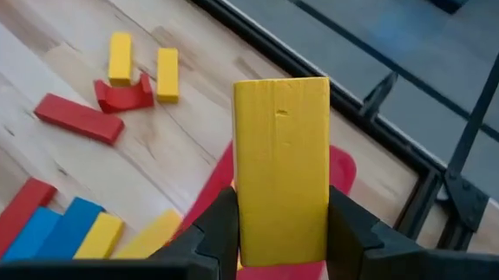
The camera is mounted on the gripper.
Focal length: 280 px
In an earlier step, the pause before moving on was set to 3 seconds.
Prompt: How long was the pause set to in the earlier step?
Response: 3 seconds

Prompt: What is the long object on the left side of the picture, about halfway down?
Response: A red block

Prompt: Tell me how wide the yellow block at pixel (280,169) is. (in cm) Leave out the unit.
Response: 3.0

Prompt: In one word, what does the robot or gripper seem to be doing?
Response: Grasping

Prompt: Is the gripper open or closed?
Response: The gripper is closed on a yellow block.

